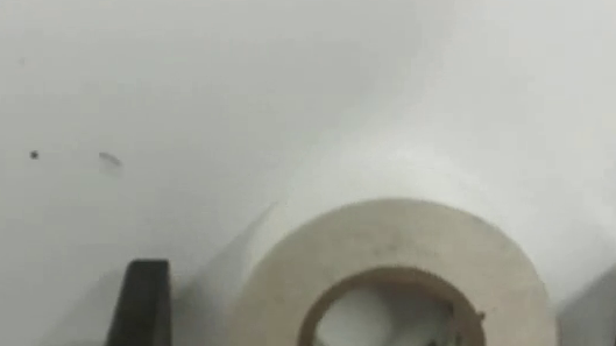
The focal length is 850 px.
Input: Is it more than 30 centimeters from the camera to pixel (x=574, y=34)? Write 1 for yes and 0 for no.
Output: 0
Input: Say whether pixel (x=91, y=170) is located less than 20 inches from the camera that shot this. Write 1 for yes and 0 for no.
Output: 1
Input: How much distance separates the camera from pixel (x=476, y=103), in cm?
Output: Estimated at 15.1 centimeters.
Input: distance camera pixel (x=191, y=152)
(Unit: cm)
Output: The camera is 15.3 centimeters from pixel (x=191, y=152).
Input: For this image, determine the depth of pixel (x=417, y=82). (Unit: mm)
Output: Somewhere near 150 millimeters.
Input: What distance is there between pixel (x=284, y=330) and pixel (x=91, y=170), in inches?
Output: Around 1.9 inches.
